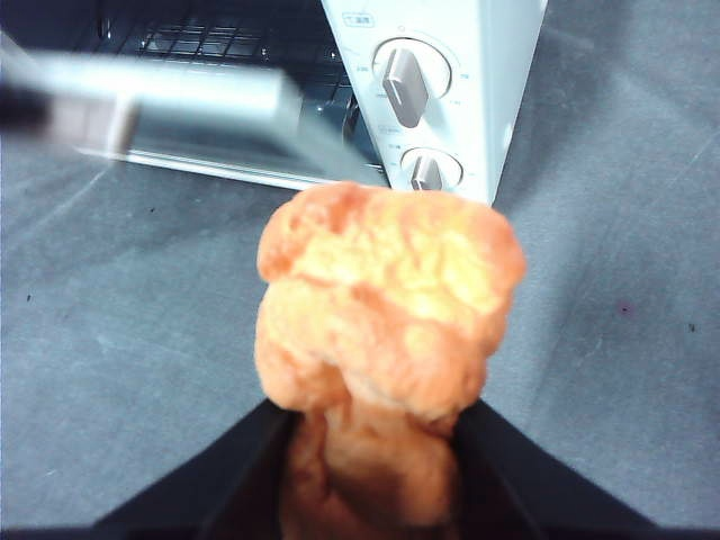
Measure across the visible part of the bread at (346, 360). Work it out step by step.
True size ≈ 4.1 cm
Opposite edges: (255, 358), (484, 364)
Size in pixels = √((484 - 255)² + (364 - 358)²) = 229 px
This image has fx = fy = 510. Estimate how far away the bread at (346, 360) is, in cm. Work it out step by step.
Depth = focal length · true size / size in pixels = 510 · 4.1 / 229 = 9.1 cm
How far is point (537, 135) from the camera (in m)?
0.389
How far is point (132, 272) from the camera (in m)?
0.423
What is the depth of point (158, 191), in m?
0.456
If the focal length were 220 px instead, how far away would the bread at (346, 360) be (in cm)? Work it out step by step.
Depth = focal length · true size / size in pixels = 220 · 4.1 / 229 = 3.9 cm
